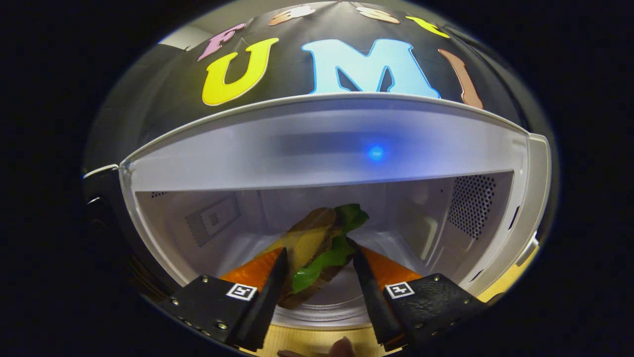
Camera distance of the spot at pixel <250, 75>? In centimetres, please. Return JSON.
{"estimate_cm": 34.2}

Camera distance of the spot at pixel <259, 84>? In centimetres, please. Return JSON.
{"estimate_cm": 35.0}

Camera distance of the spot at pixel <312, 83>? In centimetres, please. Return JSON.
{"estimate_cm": 33.5}

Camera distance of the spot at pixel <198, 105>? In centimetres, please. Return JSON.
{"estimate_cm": 38.0}

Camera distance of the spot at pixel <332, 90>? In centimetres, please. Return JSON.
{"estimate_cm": 33.1}

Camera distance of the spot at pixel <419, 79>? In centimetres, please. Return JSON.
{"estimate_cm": 27.8}

